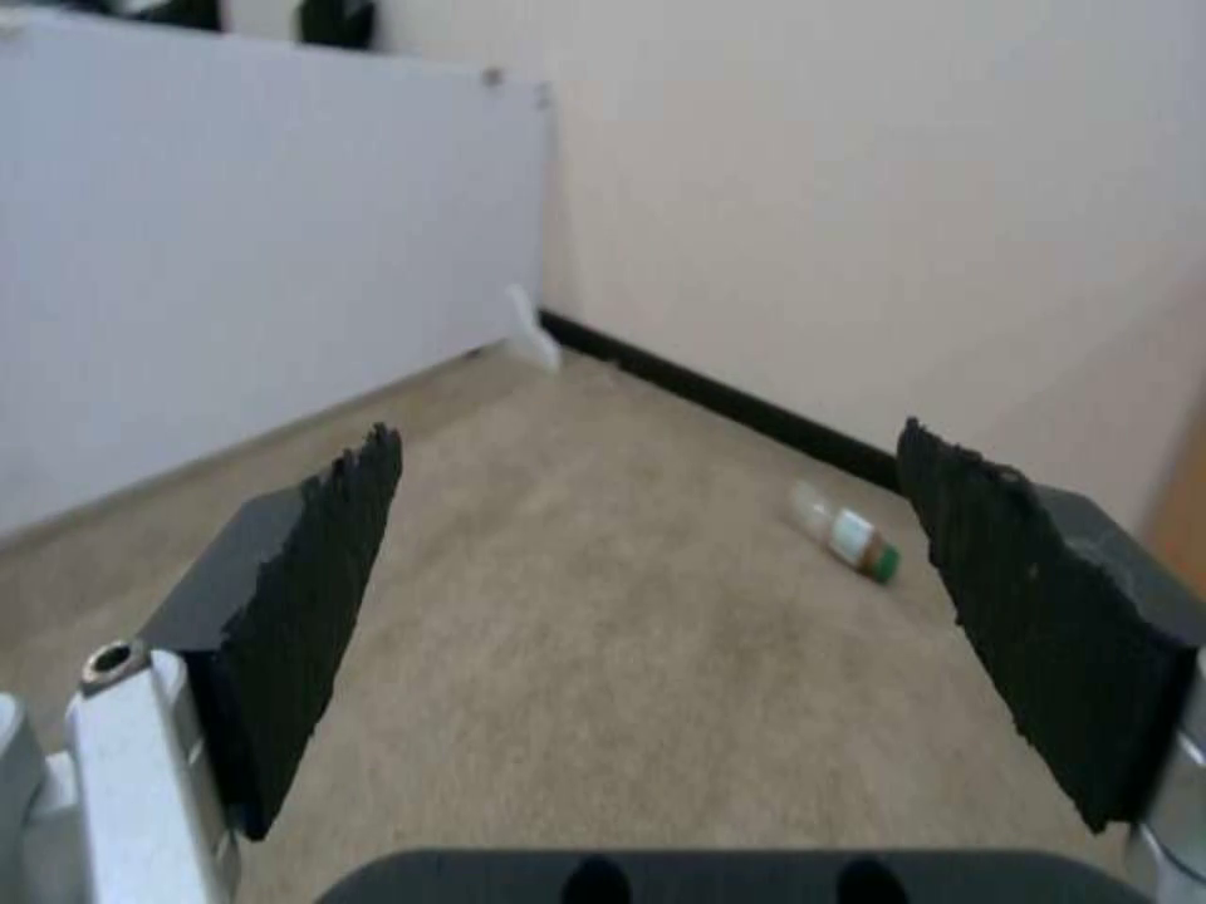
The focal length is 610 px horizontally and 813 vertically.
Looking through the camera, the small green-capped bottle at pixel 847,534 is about 0.866 meters away.
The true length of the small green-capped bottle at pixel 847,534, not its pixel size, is 0.188 meters.
